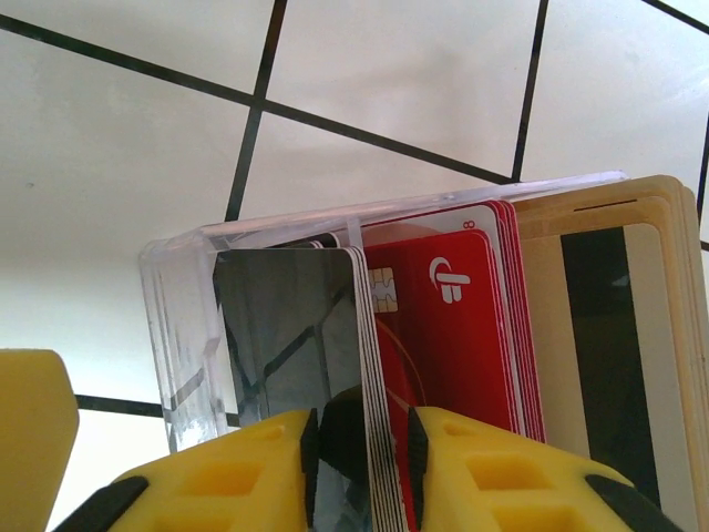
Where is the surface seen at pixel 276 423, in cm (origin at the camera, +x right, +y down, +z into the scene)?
(-1.4, 2.9, 8.1)

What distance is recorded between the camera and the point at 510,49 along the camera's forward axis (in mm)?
170

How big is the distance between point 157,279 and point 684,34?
0.246m

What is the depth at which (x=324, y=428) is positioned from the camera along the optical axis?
9.9 centimetres

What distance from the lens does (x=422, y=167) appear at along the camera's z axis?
158mm

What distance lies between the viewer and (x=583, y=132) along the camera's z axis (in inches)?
7.09

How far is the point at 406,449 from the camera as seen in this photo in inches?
3.89

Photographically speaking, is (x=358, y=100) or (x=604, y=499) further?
(x=358, y=100)

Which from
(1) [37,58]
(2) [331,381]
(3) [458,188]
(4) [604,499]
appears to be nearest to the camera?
(4) [604,499]

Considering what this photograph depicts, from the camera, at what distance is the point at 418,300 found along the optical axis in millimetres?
101

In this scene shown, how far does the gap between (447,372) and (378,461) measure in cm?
2.4

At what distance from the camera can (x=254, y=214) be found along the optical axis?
0.139 meters

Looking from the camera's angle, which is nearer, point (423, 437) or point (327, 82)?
point (423, 437)

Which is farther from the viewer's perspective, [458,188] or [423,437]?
[458,188]

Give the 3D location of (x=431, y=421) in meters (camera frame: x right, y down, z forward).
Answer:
(0.014, 0.028, 0.081)

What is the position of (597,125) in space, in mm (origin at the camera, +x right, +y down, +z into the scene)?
(102, -61, 182)

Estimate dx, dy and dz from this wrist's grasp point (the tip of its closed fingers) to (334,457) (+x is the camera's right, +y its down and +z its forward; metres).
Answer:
(-0.007, 0.007, 0.004)

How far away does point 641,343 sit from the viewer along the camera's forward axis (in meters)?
0.093

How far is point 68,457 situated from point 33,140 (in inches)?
3.72

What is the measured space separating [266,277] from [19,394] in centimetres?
5.6

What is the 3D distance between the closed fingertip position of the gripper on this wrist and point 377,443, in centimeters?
0.4

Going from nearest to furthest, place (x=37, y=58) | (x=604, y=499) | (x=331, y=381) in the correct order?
1. (x=604, y=499)
2. (x=331, y=381)
3. (x=37, y=58)

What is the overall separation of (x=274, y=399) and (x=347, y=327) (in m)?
0.033

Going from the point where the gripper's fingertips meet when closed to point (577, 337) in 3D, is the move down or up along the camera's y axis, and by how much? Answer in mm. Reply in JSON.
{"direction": "up", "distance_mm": 19}

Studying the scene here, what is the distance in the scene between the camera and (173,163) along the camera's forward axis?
0.133 m

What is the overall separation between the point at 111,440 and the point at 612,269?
140 mm

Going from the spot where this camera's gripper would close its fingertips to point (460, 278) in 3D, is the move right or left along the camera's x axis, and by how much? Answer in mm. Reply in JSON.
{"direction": "right", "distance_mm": 21}
